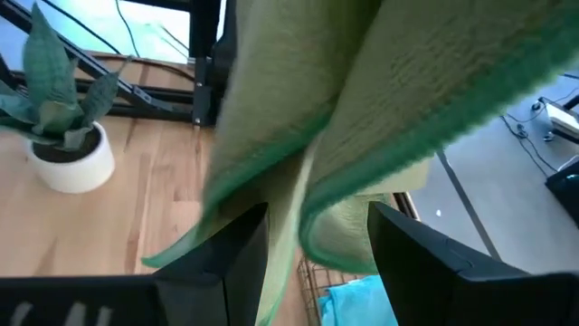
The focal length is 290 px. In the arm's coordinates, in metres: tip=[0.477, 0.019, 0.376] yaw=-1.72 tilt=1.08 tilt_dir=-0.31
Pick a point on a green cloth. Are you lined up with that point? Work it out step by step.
Green cloth: at (322, 78)
Where the gripper would land if lowered straight down: (321, 213)
Offset right in the picture: about -0.016 m
Offset up in the picture: about 0.016 m
Picture right, in the arm's axes = (cos(yaw), sin(yaw)) = (cos(-1.72), sin(-1.72)) = (-0.149, -0.989)
Picture up, in the arm's axes = (-sin(yaw), cos(yaw)) = (0.989, -0.149)
Move = offset right * picture right + offset up * picture up = -0.016 * (-0.149, -0.989) + 0.016 * (0.989, -0.149) = (0.018, 0.013) m
New position = tip + move = (0.477, 0.019) + (0.018, 0.013) = (0.495, 0.032) m
Length of the move = sqrt(0.018^2 + 0.013^2) = 0.022 m
Lined up (within 0.02 m)? 0.022 >= 0.02, so no
